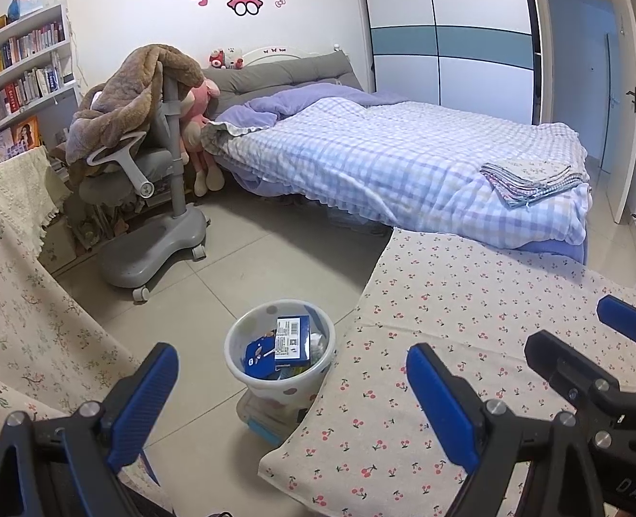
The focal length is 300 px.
Depth to the grey wheeled chair, please. Answer in a sentence. It's 91.6 cm away.
Do you have the white dotted trash bin in sight? Yes or no? Yes.
Where in the image do you see the cherry-print cloth, and how far from the camera (in centimeters)? (472, 348), 39.9 cm
From where this photo was taken, how far away is the spot at pixel (248, 26)? Tell me briefly. Roughly 165.7 cm from the viewpoint.
Give a pixel on the bed, and its distance along the optical axis in centimeters. (400, 166), 80.3 cm
Which one is less deep in the scene, the spot at pixel (338, 64) or the spot at pixel (372, 132)? Tell me briefly. The spot at pixel (372, 132), I think.
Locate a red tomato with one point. I can't spot any red tomato.
